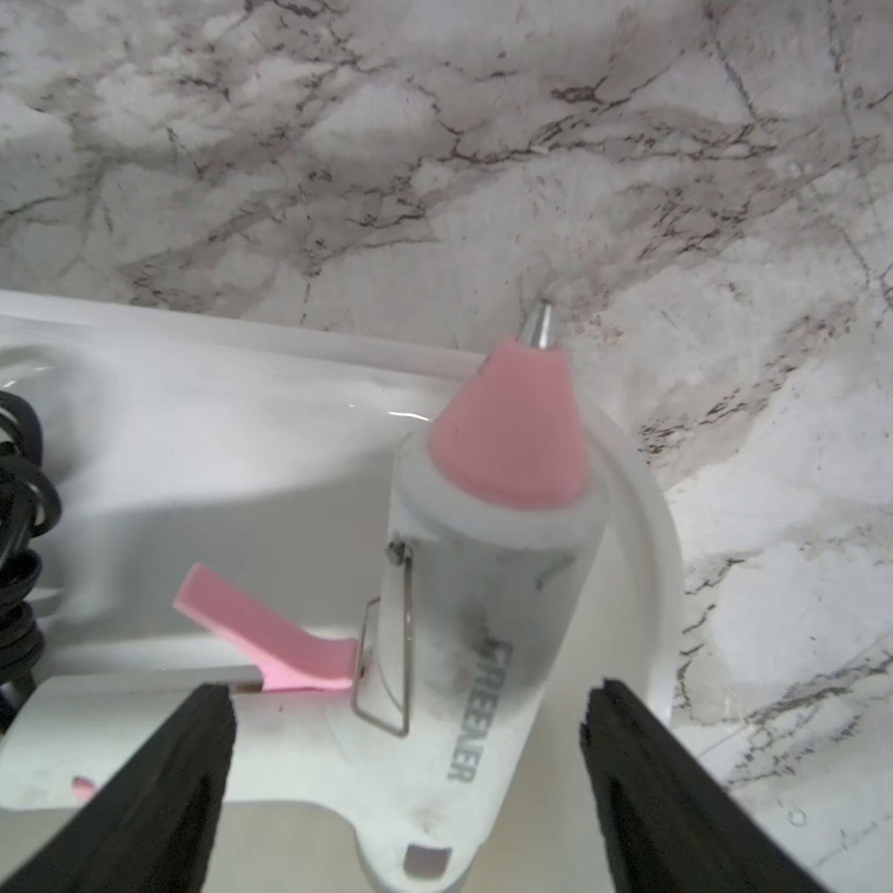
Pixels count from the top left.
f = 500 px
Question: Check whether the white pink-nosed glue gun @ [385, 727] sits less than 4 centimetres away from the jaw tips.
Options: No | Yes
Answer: Yes

